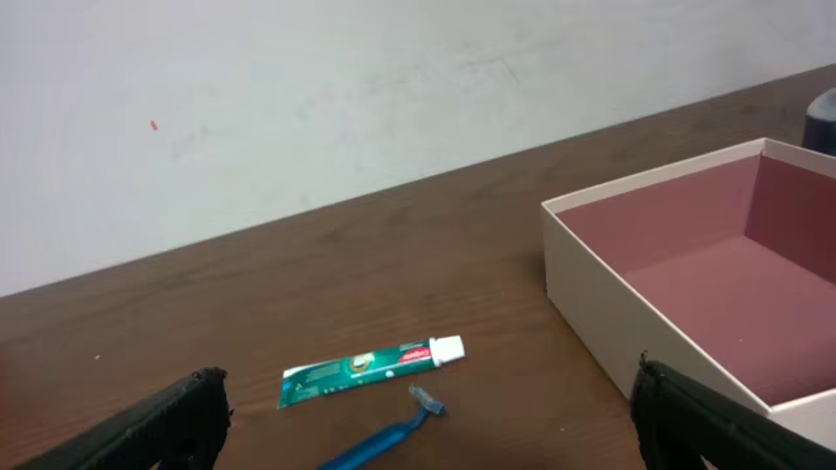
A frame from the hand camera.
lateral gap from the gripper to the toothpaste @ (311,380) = 8.4 centimeters left
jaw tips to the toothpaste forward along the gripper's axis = 17.1 centimeters
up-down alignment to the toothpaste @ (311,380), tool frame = 17.0 centimeters down
